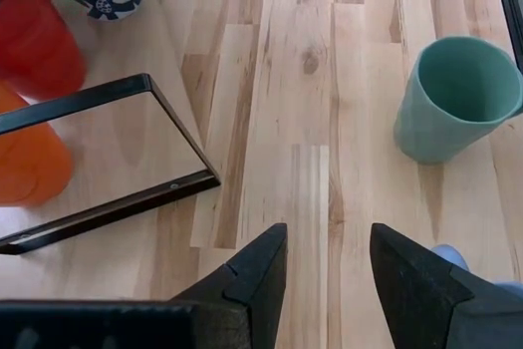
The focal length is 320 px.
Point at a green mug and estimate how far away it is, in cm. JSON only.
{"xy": [468, 91], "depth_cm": 31.4}
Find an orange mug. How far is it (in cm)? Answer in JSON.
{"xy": [28, 166], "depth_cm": 23.6}
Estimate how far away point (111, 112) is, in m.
0.307
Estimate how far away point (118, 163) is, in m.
0.289
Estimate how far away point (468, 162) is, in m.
0.344
